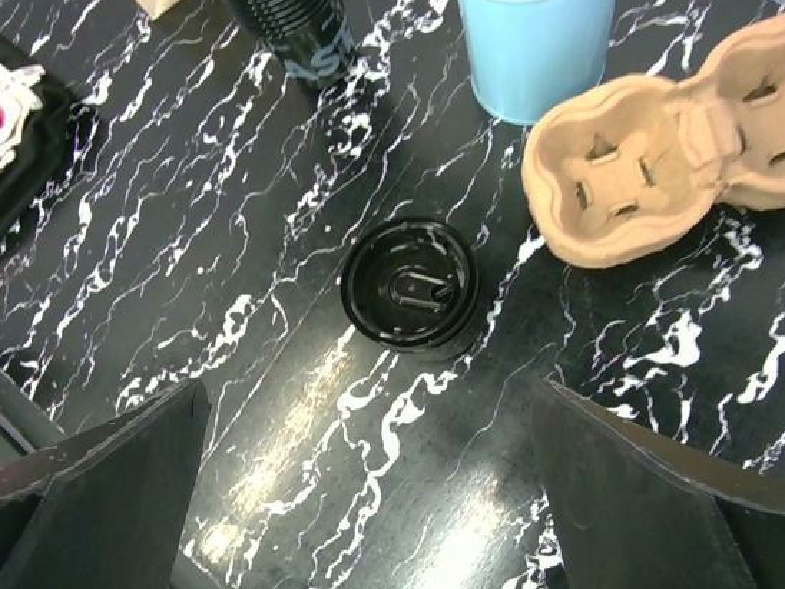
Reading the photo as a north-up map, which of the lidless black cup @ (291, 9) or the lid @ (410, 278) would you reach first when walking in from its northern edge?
The lidless black cup
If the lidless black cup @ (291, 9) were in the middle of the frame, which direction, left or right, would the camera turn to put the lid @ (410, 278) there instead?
Right
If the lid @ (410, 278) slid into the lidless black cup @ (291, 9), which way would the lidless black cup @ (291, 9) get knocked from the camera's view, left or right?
Left
